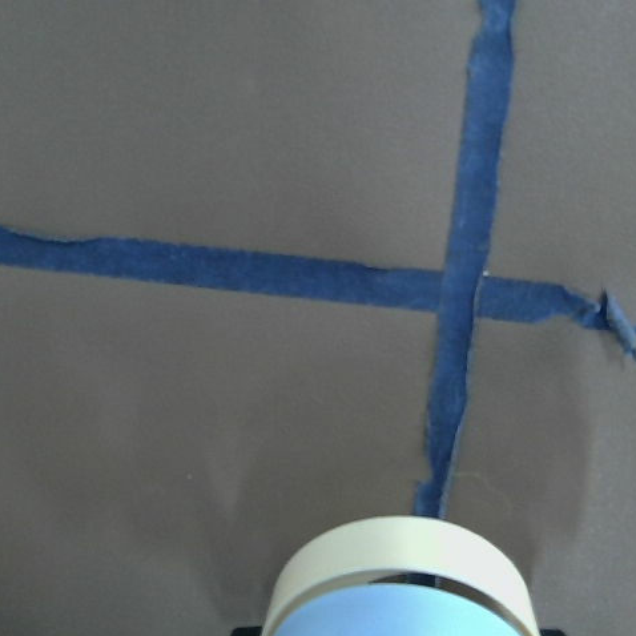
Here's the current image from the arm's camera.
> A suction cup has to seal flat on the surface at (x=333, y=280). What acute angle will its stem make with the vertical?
0 degrees
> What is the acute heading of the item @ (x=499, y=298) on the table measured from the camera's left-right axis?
6 degrees
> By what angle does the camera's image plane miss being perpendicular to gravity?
10 degrees
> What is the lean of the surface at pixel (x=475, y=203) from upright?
90 degrees
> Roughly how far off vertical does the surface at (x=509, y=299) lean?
90 degrees
